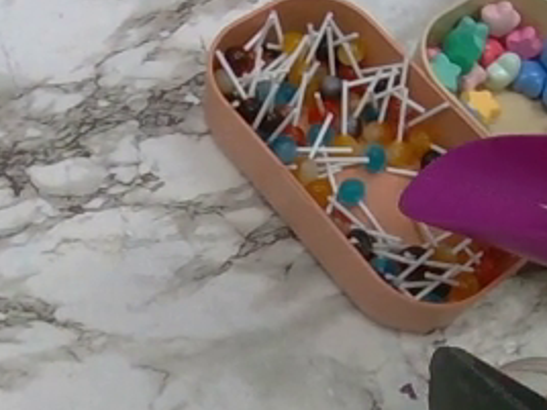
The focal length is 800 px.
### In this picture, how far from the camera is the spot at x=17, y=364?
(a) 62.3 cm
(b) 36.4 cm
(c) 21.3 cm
b

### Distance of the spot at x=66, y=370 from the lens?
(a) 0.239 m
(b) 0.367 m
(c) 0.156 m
b

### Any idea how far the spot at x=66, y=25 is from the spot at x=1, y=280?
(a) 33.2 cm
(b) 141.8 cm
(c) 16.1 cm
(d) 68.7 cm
c

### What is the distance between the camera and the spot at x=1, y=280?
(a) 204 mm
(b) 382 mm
b

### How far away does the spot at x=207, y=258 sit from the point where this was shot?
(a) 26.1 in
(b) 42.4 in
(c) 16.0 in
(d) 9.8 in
c

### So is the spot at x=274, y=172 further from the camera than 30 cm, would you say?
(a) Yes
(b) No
a

